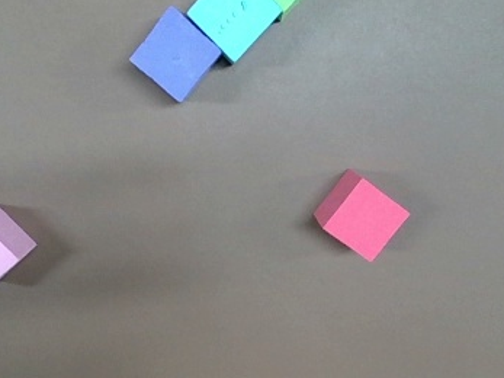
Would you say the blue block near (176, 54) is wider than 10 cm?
Nope
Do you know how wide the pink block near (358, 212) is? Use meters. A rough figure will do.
About 0.07 m.
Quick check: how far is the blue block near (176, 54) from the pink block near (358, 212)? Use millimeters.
roughly 219 mm
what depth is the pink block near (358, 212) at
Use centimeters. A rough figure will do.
I'd estimate 53 cm.
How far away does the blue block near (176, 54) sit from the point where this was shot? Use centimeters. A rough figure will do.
Approximately 49 cm.
